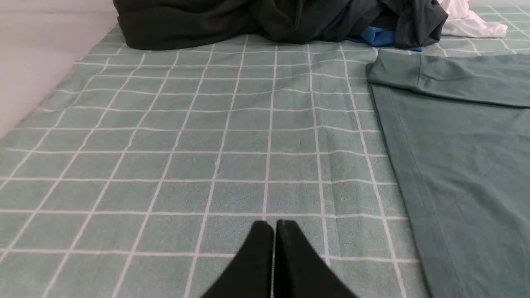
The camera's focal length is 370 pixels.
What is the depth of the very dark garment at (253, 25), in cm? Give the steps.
Real size ≈ 47.1 cm
Edges: (119, 25), (442, 25)
Size in the image = 442 - 119 = 323 px
Distance from the camera = focal length * real size / size in the image = 370 * 47.1 / 323 = 54.0 cm
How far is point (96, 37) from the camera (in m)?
0.658
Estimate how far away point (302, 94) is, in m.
0.440
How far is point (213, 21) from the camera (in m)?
0.553
